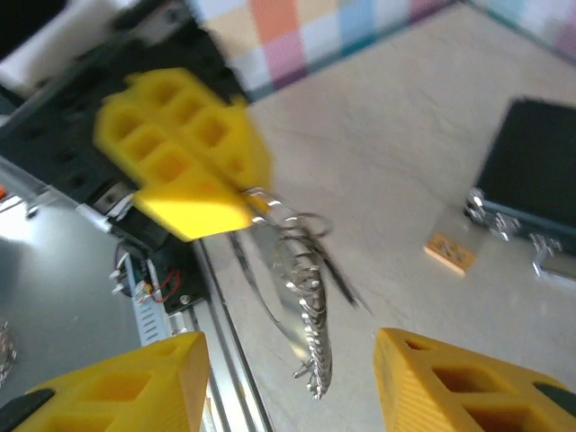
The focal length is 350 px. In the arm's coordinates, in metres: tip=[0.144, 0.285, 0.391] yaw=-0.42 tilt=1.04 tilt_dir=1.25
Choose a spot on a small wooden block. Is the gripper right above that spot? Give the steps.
Small wooden block: pixel (443, 247)
Going straight down, the gripper lands at: (345, 422)
Offset right in the picture ≈ 0.151 m
Offset up in the picture ≈ 0.202 m
Picture right, in the arm's axes = (cos(yaw), sin(yaw)) = (cos(-0.42), sin(-0.42)) = (0.913, -0.408)
Picture up, in the arm's axes = (-sin(yaw), cos(yaw)) = (0.408, 0.913)
Move = offset right × picture right + offset up × picture up = 0.151 × (0.913, -0.408) + 0.202 × (0.408, 0.913) = (0.220, 0.123) m
New position = tip + move = (0.144, 0.285) + (0.220, 0.123) = (0.364, 0.408) m
Length of the move = √(0.220² + 0.123²) = 0.252 m
Lined up (within 0.02 m)? 0.252 ≥ 0.02, so no
